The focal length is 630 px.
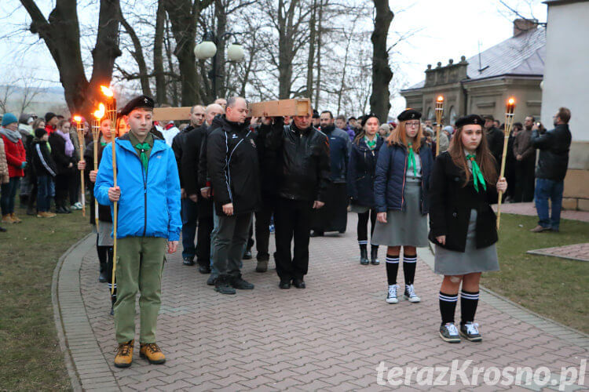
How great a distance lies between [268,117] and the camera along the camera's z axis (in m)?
7.58

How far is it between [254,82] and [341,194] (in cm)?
2362

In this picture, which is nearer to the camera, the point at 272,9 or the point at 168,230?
the point at 168,230

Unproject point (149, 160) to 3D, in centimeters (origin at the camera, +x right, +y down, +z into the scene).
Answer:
(-115, -28, 496)

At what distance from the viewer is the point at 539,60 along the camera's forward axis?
4612cm

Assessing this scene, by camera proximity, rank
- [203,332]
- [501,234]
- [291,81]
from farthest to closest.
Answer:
[291,81] → [501,234] → [203,332]

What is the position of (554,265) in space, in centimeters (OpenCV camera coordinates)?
(369, 99, 888)

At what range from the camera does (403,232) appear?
6.85 m

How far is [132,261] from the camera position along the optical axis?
16.3ft

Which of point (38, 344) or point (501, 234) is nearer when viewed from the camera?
point (38, 344)

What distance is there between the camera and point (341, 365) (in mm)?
4996

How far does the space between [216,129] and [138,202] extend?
2499 millimetres

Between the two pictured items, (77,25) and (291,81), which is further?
(291,81)

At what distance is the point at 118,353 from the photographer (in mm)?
4973

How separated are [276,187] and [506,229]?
6421 millimetres

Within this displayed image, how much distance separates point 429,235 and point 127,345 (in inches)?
110

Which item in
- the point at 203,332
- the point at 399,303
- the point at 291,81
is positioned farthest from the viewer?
the point at 291,81

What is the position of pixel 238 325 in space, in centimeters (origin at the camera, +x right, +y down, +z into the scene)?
(-54, 126, 607)

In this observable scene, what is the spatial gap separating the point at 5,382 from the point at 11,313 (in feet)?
6.46

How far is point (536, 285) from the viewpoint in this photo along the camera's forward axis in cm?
776

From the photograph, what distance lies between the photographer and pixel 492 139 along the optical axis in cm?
1641

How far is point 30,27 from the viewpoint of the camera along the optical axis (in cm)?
1716

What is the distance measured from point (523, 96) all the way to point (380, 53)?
29.4 meters
